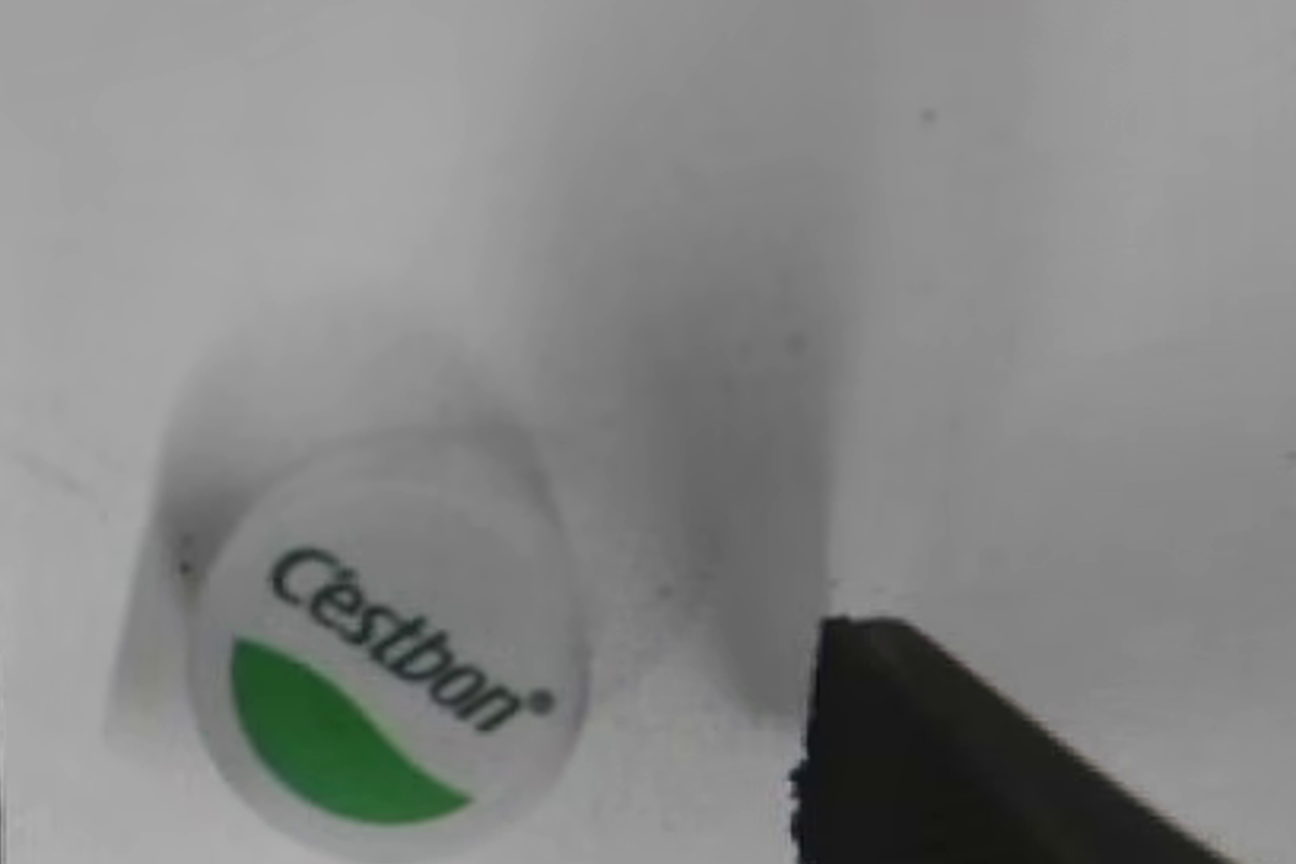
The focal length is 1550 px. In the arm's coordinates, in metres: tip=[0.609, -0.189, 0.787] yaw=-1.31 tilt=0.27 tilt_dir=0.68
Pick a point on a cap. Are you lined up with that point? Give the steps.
Cap: pixel (389, 643)
Where the gripper would land: (405, 745)
Gap right in the picture ≈ 0.000 m
Gap up in the picture ≈ 0.010 m
Picture right, in the arm's axes = (cos(yaw), sin(yaw)) = (cos(-1.31), sin(-1.31)) = (0.258, -0.966)
Picture up, in the arm's axes = (-sin(yaw), cos(yaw)) = (0.966, 0.258)
Move = gap right × picture right + gap up × picture up = 0.000 × (0.258, -0.966) + 0.010 × (0.966, 0.258) = (0.010, 0.003) m
New position = tip + move = (0.609, -0.189) + (0.010, 0.003) = (0.619, -0.186) m
Distance to move = √(0.010² + 0.003²) = 0.010 m
Lined up (within 0.02 m)? 0.010 < 0.02, so yes
